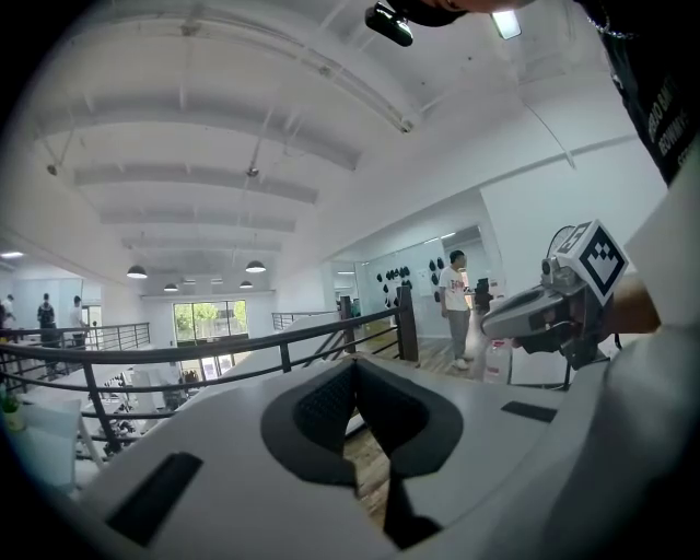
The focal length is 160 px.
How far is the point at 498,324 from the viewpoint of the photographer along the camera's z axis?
153 mm

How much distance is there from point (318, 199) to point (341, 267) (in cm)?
211.8

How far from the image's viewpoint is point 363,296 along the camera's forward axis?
512.0cm

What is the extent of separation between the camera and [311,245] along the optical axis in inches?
162.49

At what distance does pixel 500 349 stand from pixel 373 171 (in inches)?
120.37

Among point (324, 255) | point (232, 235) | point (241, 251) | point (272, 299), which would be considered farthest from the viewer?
point (272, 299)

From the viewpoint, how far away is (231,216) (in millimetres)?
3741

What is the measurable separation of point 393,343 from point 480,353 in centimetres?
172.7

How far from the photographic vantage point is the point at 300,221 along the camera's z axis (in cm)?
460.9

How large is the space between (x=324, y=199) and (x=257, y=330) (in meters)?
5.816

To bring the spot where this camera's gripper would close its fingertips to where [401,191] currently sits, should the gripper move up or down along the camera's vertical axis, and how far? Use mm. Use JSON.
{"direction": "up", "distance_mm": 1285}

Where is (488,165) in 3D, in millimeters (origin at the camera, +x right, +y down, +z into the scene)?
(1426, -1197, 1240)

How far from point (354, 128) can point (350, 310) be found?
318.6cm

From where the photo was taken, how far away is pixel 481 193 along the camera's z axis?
4.546 feet

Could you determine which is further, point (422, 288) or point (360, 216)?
point (422, 288)

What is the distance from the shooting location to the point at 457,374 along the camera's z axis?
182.7cm

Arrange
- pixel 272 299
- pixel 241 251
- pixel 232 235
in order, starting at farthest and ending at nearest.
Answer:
1. pixel 272 299
2. pixel 241 251
3. pixel 232 235

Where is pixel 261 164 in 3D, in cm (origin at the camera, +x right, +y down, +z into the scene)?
(-169.0, -213.5, 248.5)

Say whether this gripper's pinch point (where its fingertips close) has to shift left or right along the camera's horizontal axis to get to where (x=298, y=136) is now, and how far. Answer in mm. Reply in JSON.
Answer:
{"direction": "left", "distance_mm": 850}

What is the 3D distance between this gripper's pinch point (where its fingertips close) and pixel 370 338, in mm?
1643

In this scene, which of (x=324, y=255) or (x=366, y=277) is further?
(x=366, y=277)

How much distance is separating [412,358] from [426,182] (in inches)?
91.97

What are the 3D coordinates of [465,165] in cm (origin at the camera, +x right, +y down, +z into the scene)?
(126.8, -128.2, 143.3)

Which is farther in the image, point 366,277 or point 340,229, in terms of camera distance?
point 366,277

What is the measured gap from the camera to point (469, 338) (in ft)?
9.926

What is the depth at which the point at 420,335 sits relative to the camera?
13.061ft

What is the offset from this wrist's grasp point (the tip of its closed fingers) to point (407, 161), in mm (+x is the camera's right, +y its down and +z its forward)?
(763, -1722, 1876)
